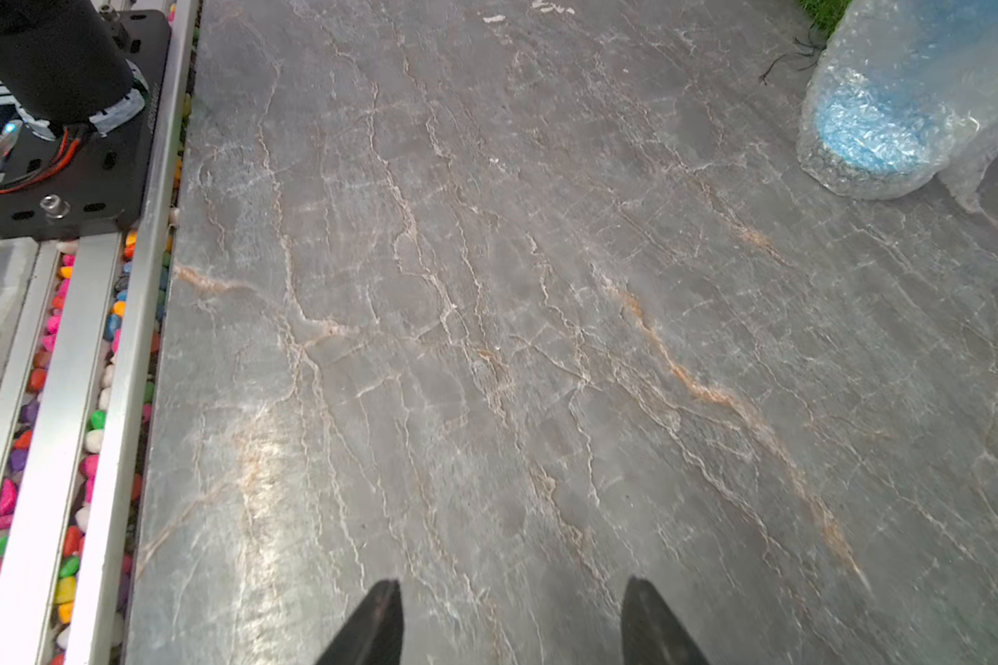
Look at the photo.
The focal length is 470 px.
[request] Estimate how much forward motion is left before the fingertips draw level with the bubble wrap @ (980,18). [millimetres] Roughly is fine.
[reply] 201 mm
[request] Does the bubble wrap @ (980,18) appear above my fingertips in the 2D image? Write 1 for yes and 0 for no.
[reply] 1
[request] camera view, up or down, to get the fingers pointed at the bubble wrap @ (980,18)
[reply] up
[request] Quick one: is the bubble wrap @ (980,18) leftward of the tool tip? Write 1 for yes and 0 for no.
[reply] 0
